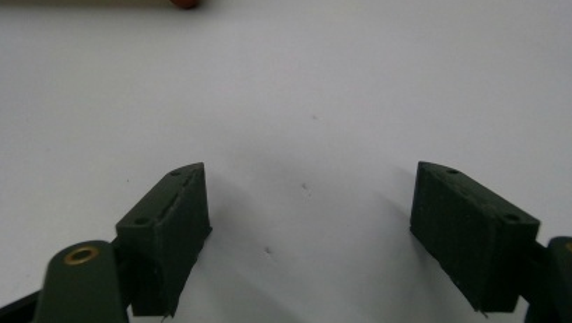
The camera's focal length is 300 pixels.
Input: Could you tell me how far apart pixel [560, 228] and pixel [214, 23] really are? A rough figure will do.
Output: 7 inches
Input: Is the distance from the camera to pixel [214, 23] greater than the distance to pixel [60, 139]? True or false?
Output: true
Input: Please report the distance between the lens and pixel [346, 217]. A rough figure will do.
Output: 4 inches
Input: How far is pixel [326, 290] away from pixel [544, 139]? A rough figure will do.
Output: 4 inches
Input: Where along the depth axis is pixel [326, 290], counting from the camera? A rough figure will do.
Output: 4 inches
